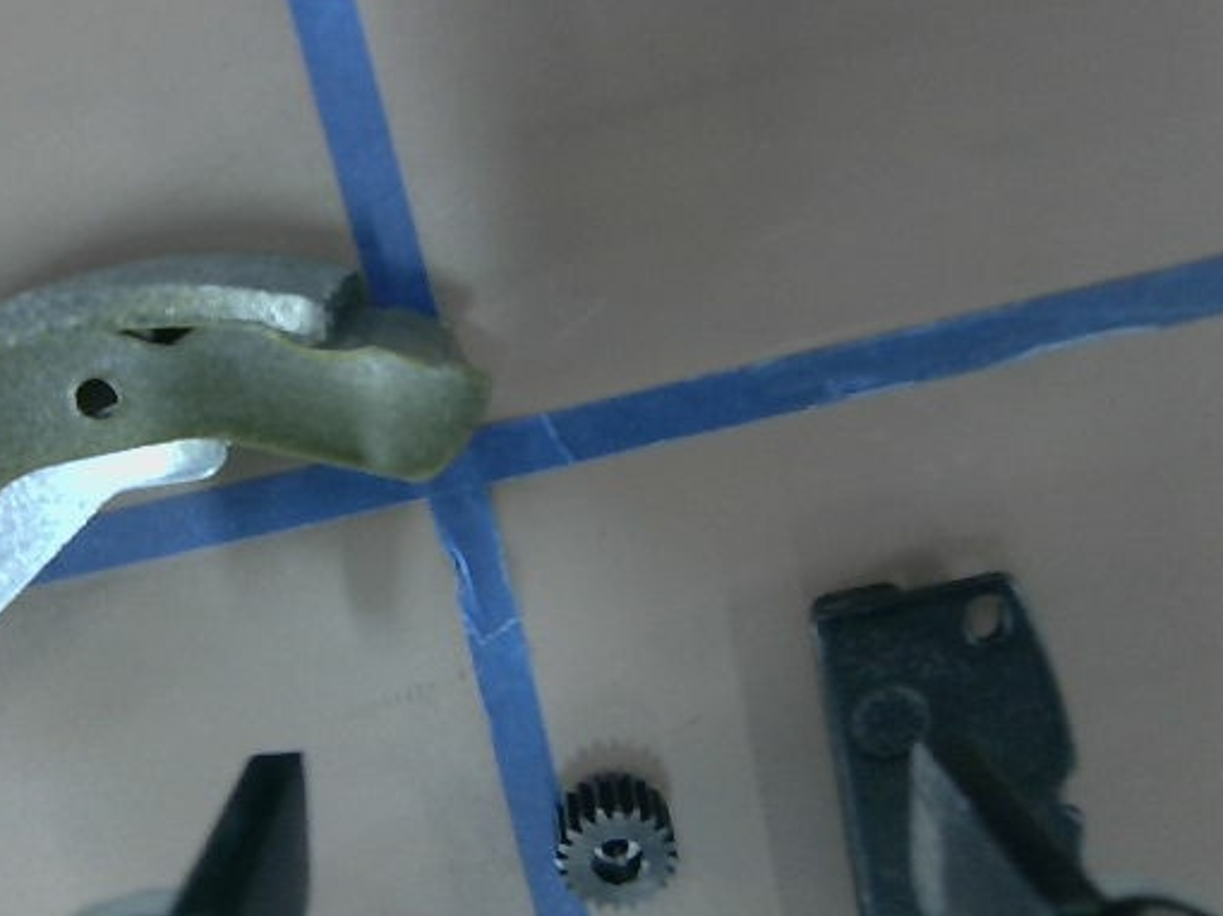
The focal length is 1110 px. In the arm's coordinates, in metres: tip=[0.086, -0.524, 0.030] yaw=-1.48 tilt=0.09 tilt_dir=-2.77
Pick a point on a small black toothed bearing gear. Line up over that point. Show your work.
Small black toothed bearing gear: pixel (615, 859)
Spot straight below the gripper: (583, 664)
Error right in the image ≈ 0.006 m
Error up in the image ≈ -0.036 m
Image right, in the arm's axes = (cos(yaw), sin(yaw)) = (cos(-1.48), sin(-1.48)) = (0.091, -0.996)
Image up, in the arm's axes = (-sin(yaw), cos(yaw)) = (0.996, 0.091)
Move = error right · image right + error up · image up = 0.006 · (0.091, -0.996) + (-0.036) · (0.996, 0.091) = (-0.035, -0.009) m
Target = tip + move = (0.086, -0.524) + (-0.035, -0.009) = (0.051, -0.533) m
Length of the move = √((-0.035)² + (-0.009)²) = 0.036 m
Lined up before the move (within 0.02 m)? 0.036 ≥ 0.02, so no
